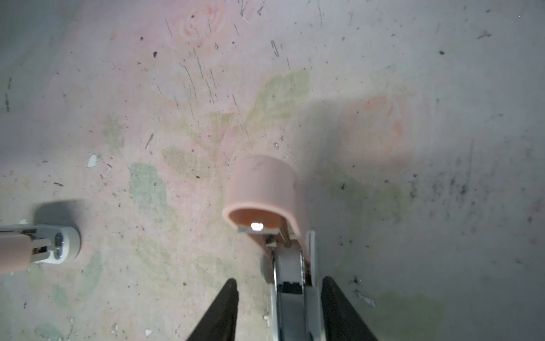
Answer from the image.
Q: Tell me how far into the scene the spot at (221,159) sits, measured from the camera. Give it in cm. Just the number.
A: 13.4
Q: Is the separation between the spot at (363,276) and the camera under 26 cm? Write 1 for yes and 0 for no.
A: 1
Q: The spot at (440,103): less than 23 cm from camera? Write 1 for yes and 0 for no.
A: 1
Q: Assess if the spot at (432,120) is at a larger distance from the camera than the spot at (108,119). Write 1 for yes and 0 for no.
A: 0
Q: i need the depth for the spot at (113,227)
Give it in cm. Just the number.
A: 15.3
Q: Depth to the spot at (383,136), please. Give it in cm. Just the number.
A: 11.0
